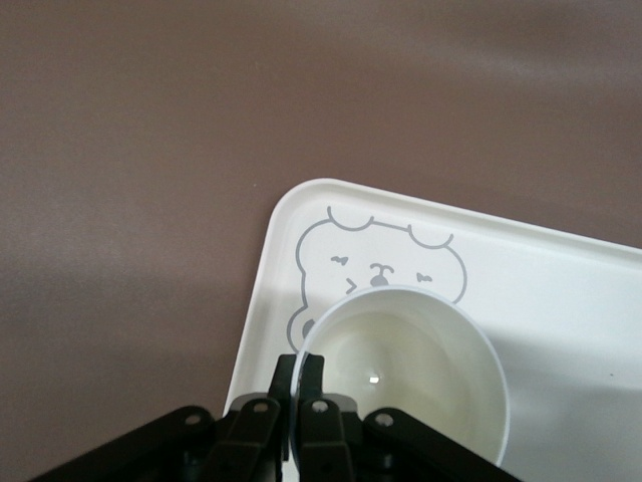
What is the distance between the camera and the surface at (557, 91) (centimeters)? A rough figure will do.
~26 centimeters

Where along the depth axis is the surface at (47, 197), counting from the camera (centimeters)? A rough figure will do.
~23 centimeters

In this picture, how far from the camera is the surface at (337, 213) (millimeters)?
~233 millimeters

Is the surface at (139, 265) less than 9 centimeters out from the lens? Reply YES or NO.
NO

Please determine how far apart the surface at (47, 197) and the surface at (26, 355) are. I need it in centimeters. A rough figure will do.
~9 centimeters

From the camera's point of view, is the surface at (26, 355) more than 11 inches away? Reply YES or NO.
NO

